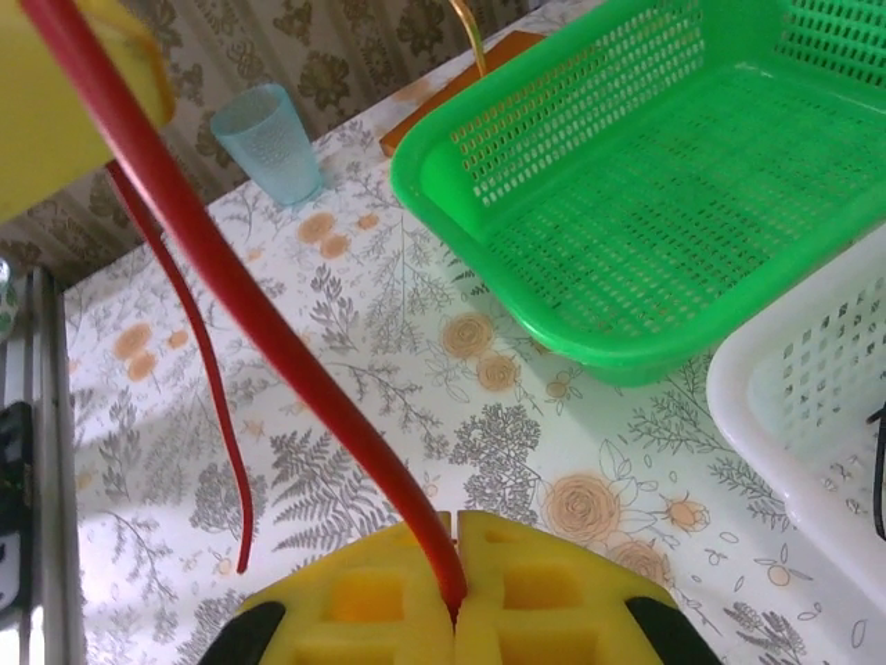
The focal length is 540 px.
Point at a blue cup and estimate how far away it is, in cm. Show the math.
Position in the image: (270, 136)
Endpoints: (238, 96), (306, 198)
Size in the image = √((306 - 238)² + (198 - 96)²) = 123 px
Physical size ≈ 11.1 cm
Distance = focal length · physical size / size in the image = 540 · 11.1 / 123 = 48.7 cm
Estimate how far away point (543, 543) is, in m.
0.078
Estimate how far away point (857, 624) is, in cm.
24.1
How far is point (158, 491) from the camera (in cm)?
39.6
